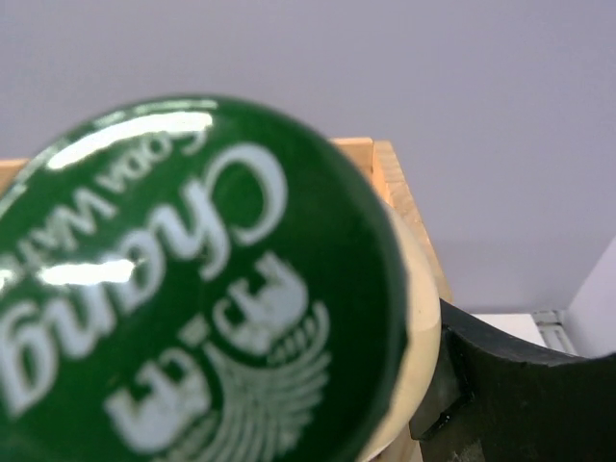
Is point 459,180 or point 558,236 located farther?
point 558,236

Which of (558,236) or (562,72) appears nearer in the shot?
(562,72)

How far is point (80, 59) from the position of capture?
17.04 inches

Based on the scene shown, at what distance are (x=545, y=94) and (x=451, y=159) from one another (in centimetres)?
13.0

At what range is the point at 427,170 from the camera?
0.53 m

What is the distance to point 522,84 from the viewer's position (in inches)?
17.63

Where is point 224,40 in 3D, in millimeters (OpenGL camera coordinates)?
(-101, 209, -419)

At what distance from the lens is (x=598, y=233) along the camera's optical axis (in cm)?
60.9

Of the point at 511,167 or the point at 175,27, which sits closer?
the point at 175,27

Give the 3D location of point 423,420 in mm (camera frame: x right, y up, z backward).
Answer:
(28, -50, -98)

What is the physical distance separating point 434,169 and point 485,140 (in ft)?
0.24

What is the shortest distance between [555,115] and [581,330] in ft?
1.48

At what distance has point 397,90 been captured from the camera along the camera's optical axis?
0.46 metres

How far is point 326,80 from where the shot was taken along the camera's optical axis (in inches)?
17.61

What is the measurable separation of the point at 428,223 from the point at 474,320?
20.77 inches

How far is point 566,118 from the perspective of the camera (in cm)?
47.7

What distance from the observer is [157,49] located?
1.394 ft
